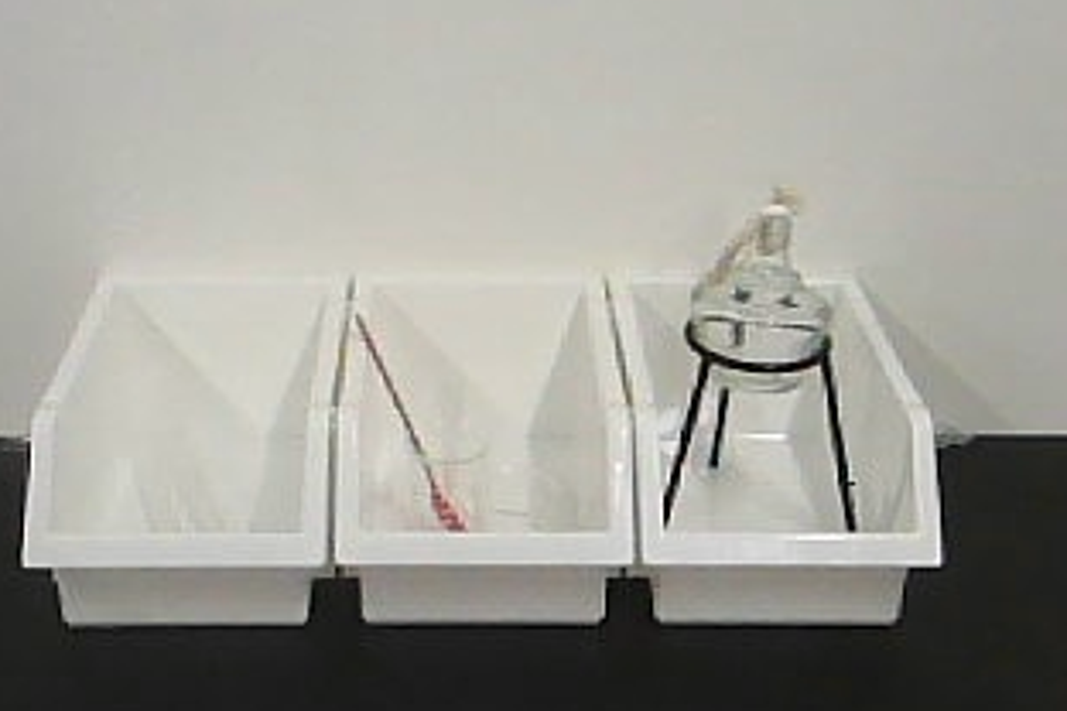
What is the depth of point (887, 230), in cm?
102.7
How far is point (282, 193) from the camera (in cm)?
102.0
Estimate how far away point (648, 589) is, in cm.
88.9
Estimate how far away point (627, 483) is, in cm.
87.0
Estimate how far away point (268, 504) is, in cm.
101.1
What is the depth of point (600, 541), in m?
0.86
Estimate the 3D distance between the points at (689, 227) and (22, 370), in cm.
43.0
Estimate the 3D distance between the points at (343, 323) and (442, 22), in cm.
18.6
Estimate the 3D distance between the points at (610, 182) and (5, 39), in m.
0.37
